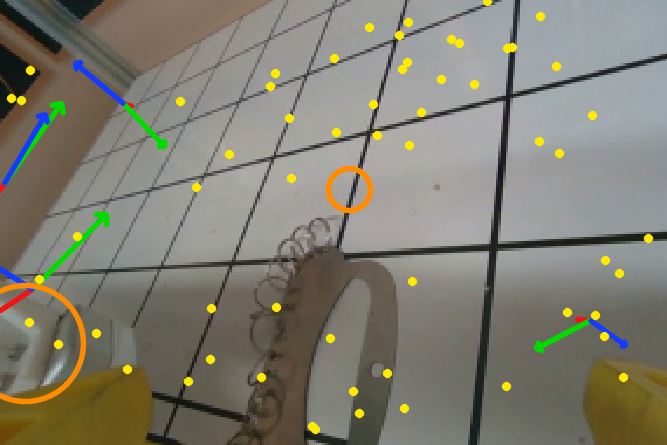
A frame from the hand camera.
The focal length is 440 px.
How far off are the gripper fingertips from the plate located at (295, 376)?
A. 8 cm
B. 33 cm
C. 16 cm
C
